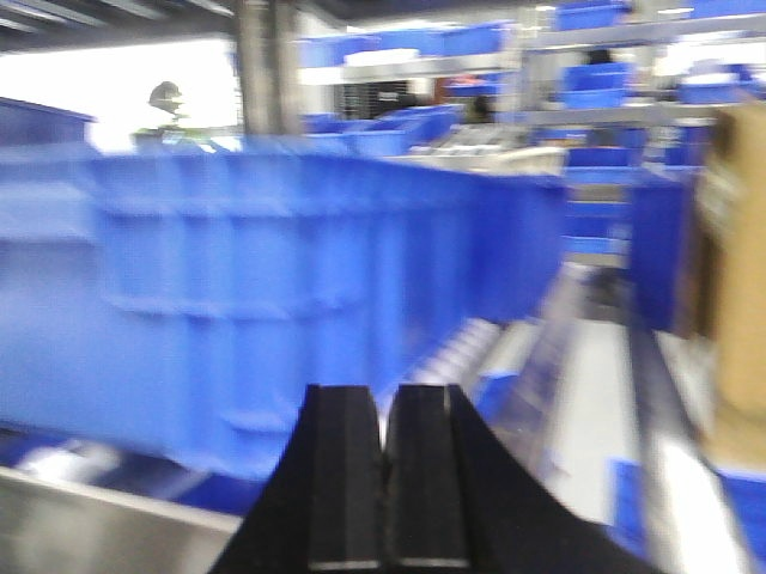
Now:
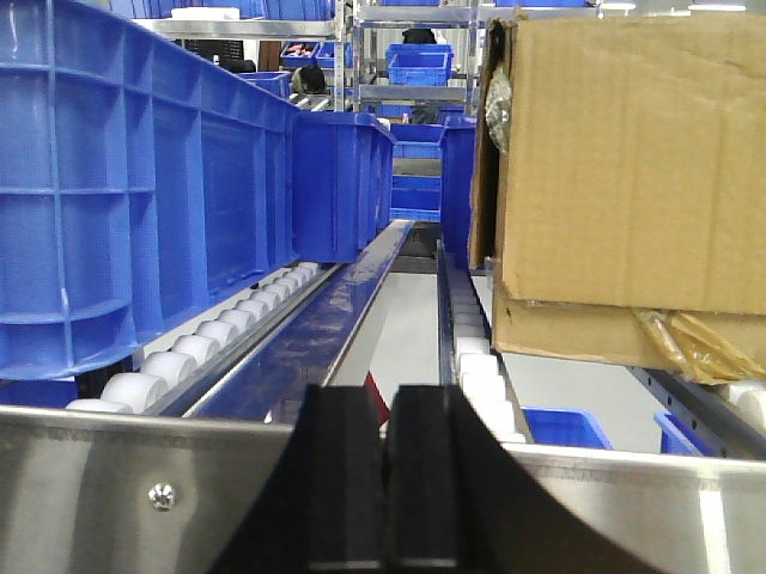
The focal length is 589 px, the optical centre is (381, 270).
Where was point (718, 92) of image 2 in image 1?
out of view
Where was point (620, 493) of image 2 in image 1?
out of view
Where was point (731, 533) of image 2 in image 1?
out of view
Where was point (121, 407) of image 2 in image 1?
hidden
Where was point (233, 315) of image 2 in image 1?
hidden
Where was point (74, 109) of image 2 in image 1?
[305, 238]
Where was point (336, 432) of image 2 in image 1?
on the gripper
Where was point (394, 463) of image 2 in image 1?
on the gripper
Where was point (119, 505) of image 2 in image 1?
out of view
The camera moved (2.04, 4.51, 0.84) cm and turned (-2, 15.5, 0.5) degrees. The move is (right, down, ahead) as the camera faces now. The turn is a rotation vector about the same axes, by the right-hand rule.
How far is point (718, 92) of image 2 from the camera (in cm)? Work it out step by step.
In image 1: out of view, so can't triangulate
Estimated depth ≈ 30.8 cm
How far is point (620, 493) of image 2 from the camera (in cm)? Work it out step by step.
In image 1: out of view, so can't triangulate
Estimated depth ≈ 19.1 cm
